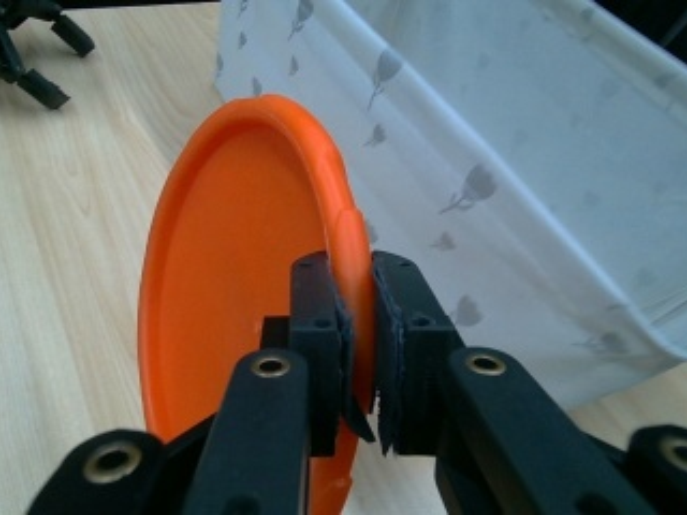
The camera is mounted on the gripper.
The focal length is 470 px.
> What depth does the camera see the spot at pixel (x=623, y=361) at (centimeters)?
The camera is 21.9 centimeters from the spot at pixel (x=623, y=361).
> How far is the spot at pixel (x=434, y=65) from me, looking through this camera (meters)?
About 0.595 meters from the camera.
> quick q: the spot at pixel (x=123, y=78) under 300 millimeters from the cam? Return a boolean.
False
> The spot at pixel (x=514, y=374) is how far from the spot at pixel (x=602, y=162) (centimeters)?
My estimate is 47.5 centimeters.
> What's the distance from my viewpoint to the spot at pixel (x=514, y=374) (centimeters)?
Close to 6.9 centimeters.
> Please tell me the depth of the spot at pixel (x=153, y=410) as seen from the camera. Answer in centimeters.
It's 22.5 centimeters away.
